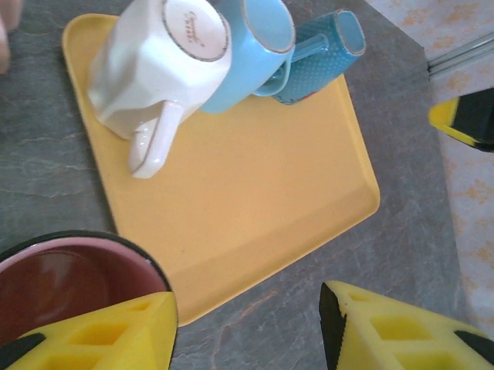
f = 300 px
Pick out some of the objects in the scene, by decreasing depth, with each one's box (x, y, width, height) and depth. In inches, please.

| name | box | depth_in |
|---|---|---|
| yellow tray | [63, 14, 317, 311] | 12.8 |
| blue dotted mug | [274, 9, 92, 96] | 12.0 |
| light blue mug | [201, 0, 95, 113] | 9.1 |
| pink bowl | [0, 230, 171, 115] | 8.1 |
| white mug | [88, 0, 144, 178] | 6.9 |

